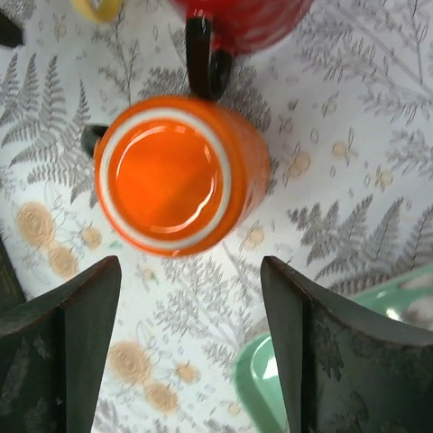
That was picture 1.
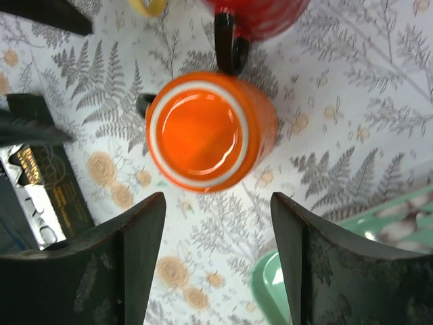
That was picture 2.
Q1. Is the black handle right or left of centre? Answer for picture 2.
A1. left

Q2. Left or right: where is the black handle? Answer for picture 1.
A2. left

